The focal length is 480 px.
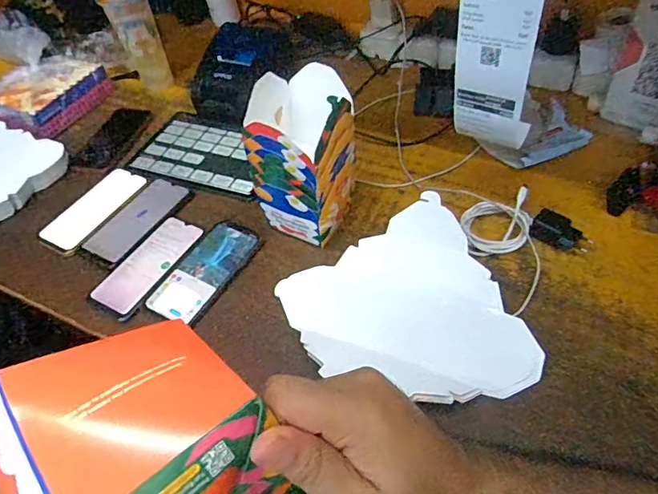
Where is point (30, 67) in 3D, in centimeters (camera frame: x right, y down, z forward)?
(-53.7, -32.4, 91.5)

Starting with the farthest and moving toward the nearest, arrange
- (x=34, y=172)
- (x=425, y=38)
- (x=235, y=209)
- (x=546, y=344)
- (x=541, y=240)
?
1. (x=425, y=38)
2. (x=34, y=172)
3. (x=235, y=209)
4. (x=541, y=240)
5. (x=546, y=344)

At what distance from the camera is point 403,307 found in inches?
22.93

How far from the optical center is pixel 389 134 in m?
0.819

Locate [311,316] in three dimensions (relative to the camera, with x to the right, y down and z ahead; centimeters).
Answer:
(-2.1, 8.6, 59.9)

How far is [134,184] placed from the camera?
786mm

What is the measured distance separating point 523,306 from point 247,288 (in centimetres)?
34.9

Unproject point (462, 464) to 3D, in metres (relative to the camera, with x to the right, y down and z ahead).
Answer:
(0.076, 0.123, 0.270)

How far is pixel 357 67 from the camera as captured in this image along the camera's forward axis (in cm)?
95.9

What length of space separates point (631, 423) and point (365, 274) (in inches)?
12.91

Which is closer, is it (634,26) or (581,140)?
(634,26)

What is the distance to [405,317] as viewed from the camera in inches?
22.78

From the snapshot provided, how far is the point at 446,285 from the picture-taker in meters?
0.575

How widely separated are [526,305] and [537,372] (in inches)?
3.46

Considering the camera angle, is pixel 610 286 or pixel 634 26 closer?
pixel 610 286

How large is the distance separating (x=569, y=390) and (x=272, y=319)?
35.0 cm

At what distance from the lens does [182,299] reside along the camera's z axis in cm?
63.1

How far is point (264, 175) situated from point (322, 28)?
0.505m

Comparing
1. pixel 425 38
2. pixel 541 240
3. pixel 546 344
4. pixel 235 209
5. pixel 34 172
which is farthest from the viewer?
pixel 425 38

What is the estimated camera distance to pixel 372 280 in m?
0.603

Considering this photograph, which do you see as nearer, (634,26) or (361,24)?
(634,26)

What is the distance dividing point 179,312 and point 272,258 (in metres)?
0.136

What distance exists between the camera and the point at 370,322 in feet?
1.912
